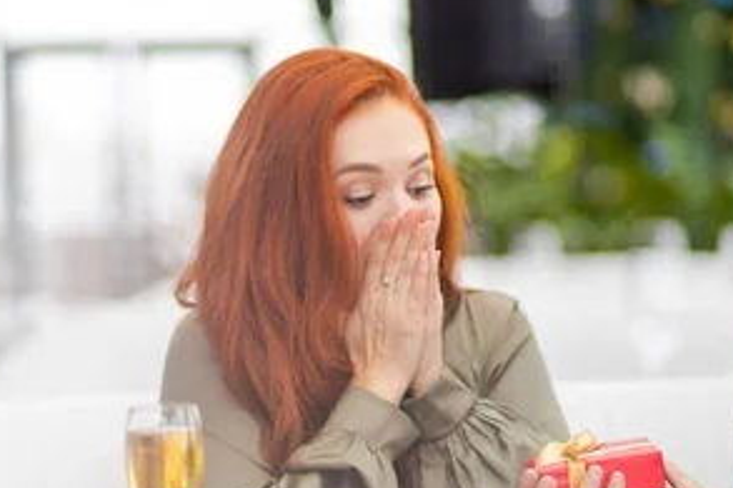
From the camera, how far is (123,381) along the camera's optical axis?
362cm

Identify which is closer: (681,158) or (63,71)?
(681,158)

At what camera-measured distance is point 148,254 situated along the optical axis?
990 cm

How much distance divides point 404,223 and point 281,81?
19cm

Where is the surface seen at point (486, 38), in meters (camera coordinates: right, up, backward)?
(0.51, 0.87, -7.28)

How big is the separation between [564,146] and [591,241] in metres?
0.49

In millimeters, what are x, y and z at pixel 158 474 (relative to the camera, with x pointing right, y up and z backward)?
(-156, -174, -1313)

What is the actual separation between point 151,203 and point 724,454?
8.02m

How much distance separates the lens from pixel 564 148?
19.6 feet

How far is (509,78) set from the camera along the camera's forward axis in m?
7.20

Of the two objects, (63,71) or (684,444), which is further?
(63,71)

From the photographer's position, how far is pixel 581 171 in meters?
5.98

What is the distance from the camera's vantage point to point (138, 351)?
12.0 ft

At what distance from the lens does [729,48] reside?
5.51m

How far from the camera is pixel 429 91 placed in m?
7.09

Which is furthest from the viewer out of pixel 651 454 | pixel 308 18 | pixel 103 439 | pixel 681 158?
pixel 308 18

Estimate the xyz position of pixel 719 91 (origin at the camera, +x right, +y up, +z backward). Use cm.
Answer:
(116, 50, -558)

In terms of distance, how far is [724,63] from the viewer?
5.55 meters

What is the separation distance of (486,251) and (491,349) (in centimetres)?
399

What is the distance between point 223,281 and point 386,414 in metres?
0.22

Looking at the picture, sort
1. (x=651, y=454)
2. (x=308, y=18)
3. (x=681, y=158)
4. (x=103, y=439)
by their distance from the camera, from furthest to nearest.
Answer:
(x=308, y=18), (x=681, y=158), (x=103, y=439), (x=651, y=454)

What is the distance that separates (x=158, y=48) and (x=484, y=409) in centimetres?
853

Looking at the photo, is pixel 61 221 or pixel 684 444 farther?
pixel 61 221
